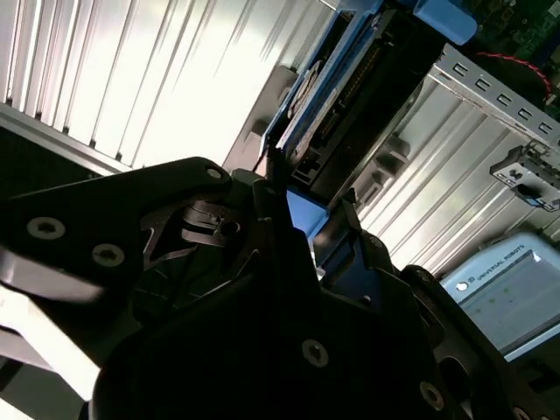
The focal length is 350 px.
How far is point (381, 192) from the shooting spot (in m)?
0.502

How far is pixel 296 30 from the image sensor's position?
15.86 inches

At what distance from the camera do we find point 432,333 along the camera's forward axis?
10.7 centimetres

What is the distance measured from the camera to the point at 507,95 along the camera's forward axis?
0.262 metres

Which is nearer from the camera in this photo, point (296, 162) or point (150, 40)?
point (296, 162)

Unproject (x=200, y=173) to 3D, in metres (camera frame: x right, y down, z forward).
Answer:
(-0.024, -0.010, 0.105)

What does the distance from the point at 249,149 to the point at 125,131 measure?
177 millimetres

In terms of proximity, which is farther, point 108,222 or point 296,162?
point 296,162

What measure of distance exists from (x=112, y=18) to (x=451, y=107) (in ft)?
1.408

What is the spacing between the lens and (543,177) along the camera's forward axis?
13.17 inches

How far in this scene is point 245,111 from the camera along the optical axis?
456mm

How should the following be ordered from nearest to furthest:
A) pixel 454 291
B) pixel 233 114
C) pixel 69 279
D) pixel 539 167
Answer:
1. pixel 69 279
2. pixel 539 167
3. pixel 233 114
4. pixel 454 291

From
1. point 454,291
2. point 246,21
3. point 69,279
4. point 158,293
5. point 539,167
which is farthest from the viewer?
point 158,293

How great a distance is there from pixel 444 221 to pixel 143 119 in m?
0.459

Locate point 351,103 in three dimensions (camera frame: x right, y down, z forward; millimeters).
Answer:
(26, -38, 126)

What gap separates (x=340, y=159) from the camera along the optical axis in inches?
5.26

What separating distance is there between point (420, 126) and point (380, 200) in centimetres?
11.8

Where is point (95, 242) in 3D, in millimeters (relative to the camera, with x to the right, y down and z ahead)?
(-37, 7, 69)

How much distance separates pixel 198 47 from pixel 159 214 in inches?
15.36

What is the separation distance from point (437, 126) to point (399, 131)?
0.049 m

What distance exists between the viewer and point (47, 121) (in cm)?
48.1

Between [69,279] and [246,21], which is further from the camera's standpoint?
[246,21]

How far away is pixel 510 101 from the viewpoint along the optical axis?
0.866 ft
